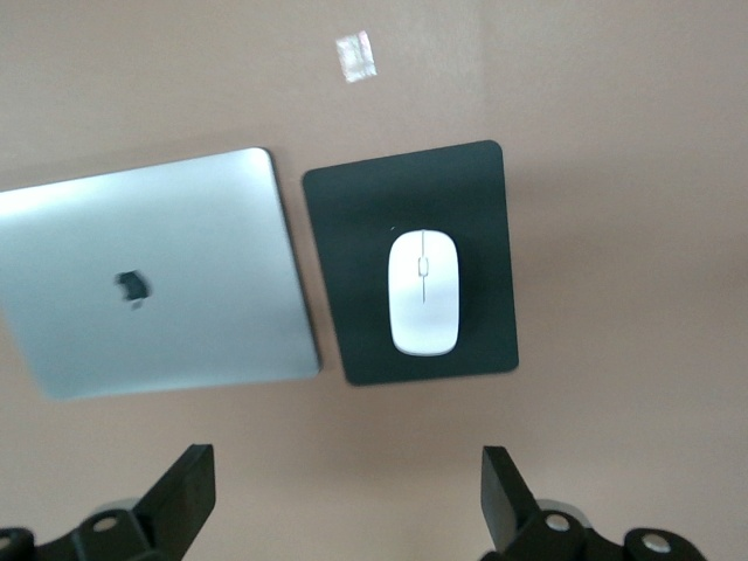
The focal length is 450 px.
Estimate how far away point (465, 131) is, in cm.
34.9
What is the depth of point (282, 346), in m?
0.422
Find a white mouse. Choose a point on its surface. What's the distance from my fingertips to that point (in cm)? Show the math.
Where the fingertips would meet: pixel (349, 456), depth ≈ 16.4 cm
White mouse: pixel (424, 271), depth ≈ 37.2 cm
Forward = object depth − fingertip depth = 37.2 − 16.4 = 20.8 cm
Right of the fingertips ≈ 4.9 cm
Down from the fingertips ≈ -7.4 cm
Distance = √(forward² + right² + down²) = √(20.8² + 4.9² + (-7.4)²) = 22.6 cm
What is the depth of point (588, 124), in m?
0.339
